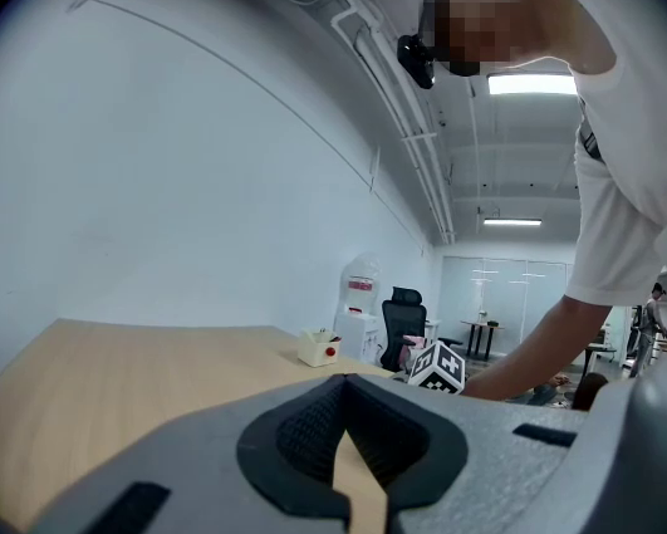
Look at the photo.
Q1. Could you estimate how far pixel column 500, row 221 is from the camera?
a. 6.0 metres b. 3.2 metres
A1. b.

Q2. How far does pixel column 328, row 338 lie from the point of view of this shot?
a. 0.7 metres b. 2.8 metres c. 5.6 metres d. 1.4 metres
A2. a.

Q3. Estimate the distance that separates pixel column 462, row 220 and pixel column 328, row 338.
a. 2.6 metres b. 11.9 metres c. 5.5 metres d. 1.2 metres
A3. c.

